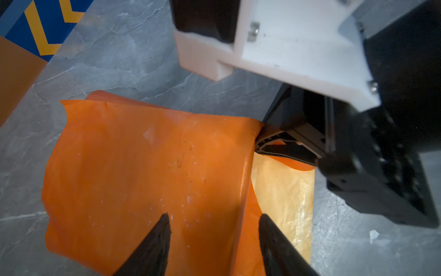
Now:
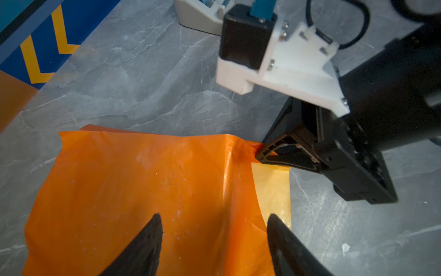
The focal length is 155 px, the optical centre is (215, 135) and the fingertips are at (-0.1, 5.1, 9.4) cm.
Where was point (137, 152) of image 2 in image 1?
[144, 128]
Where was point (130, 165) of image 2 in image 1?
[137, 142]
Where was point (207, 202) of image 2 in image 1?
[220, 191]
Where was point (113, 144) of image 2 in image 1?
[119, 117]
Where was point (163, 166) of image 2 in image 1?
[172, 145]
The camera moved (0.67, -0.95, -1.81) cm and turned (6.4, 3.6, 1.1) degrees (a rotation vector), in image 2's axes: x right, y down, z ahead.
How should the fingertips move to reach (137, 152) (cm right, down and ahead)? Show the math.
Match in image 1: (144, 128)
Lens distortion: small, but non-square pixels can throw off triangulation
Depth ≈ 16.0 cm
Right of the camera = (x − centre x) × depth / focal length = (137 − 215) × 16.0 / 155 = -8.1 cm
Down from the camera = (y − centre y) × depth / focal length = (152 − 135) × 16.0 / 155 = 1.8 cm
Offset = (right, down, depth) − fingertips = (-8.1, 1.8, 16.0) − (-0.1, 5.1, 9.4) = (-8.0, -3.3, 6.6) cm
Is that point where the fingertips would close? no
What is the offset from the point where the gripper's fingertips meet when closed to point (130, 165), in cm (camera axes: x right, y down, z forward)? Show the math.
Match in image 1: (137, 142)
Lens distortion: small
Corrected for the turn = (137, 142) rotated by (-6.4, -3.6, -1.1) degrees = (124, 162)
Disparity in x = 124 − 130 = -6 px, too small to triangulate
Depth ≈ 15.7 cm
Right of the camera = (x − centre x) × depth / focal length = (130 − 215) × 15.7 / 155 = -8.6 cm
Down from the camera = (y − centre y) × depth / focal length = (165 − 135) × 15.7 / 155 = 3.0 cm
Offset = (right, down, depth) − fingertips = (-8.6, 3.0, 15.7) − (-0.1, 5.1, 9.4) = (-8.5, -2.1, 6.3) cm
Is that point where the fingertips would close? no
